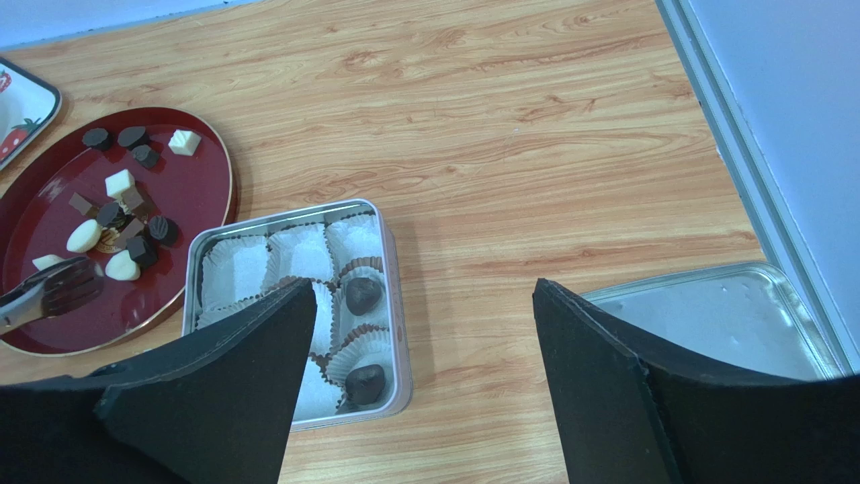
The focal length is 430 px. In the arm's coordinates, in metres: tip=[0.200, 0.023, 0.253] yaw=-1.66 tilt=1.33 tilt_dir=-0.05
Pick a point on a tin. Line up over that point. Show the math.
Tin: at (397, 312)
Going straight down, the gripper lands at: (466, 382)
Offset right in the image ≈ -0.055 m
Offset up in the image ≈ 0.055 m
Image right, in the arm's axes = (cos(yaw), sin(yaw)) = (cos(-1.66), sin(-1.66)) = (-0.089, -0.996)
Image up, in the arm's axes = (-sin(yaw), cos(yaw)) = (0.996, -0.089)
Move = offset right * image right + offset up * image up = -0.055 * (-0.089, -0.996) + 0.055 * (0.996, -0.089) = (0.060, 0.050) m
Target = tip + move = (0.200, 0.023) + (0.060, 0.050) = (0.260, 0.073) m
Length of the move = sqrt(0.060^2 + 0.050^2) = 0.078 m
Lined up before moving (within 0.02 m)? 0.078 >= 0.02, so no
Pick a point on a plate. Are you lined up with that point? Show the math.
Plate: at (193, 207)
Going straight down, the gripper lands at: (466, 382)
Offset right in the image ≈ -0.296 m
Offset up in the image ≈ 0.192 m
Image right, in the arm's axes = (cos(yaw), sin(yaw)) = (cos(-1.66), sin(-1.66)) = (-0.089, -0.996)
Image up, in the arm's axes = (-sin(yaw), cos(yaw)) = (0.996, -0.089)
Move = offset right * image right + offset up * image up = -0.296 * (-0.089, -0.996) + 0.192 * (0.996, -0.089) = (0.218, 0.278) m
Target = tip + move = (0.200, 0.023) + (0.218, 0.278) = (0.418, 0.301) m
Length of the move = sqrt(0.218^2 + 0.278^2) = 0.353 m
Lined up (within 0.02 m)? 0.353 >= 0.02, so no
